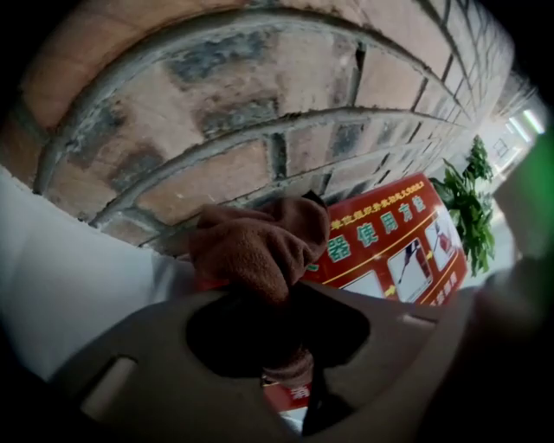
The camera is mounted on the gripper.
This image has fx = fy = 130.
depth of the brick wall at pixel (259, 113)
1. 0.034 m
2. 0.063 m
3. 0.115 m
2
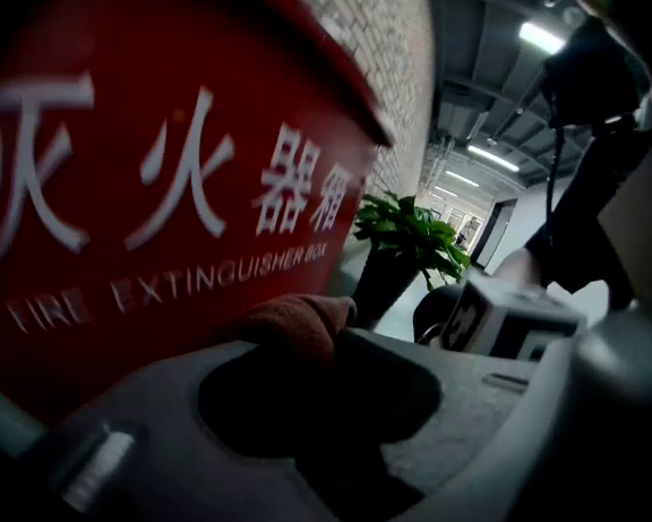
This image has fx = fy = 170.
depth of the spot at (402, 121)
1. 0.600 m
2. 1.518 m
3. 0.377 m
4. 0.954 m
4
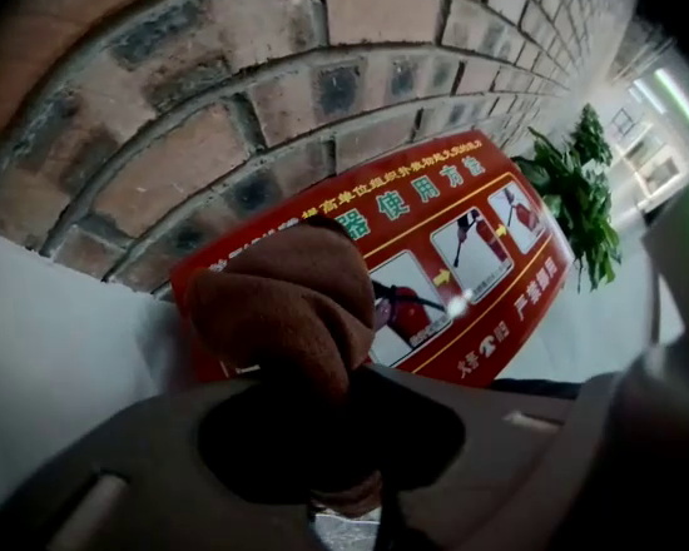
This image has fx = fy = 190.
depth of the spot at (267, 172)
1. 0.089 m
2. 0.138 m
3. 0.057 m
2
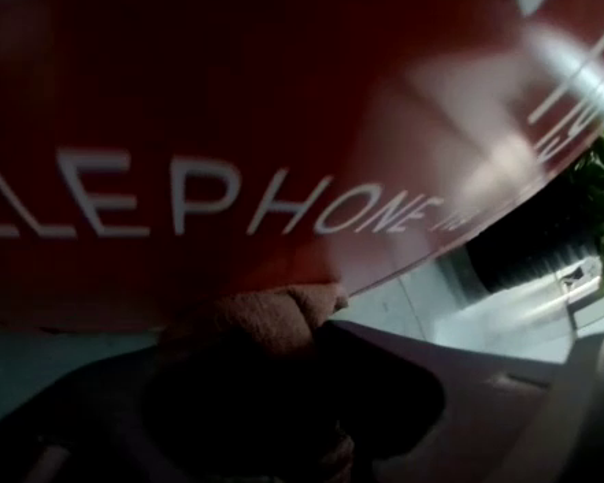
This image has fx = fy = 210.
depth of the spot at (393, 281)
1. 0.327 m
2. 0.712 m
1
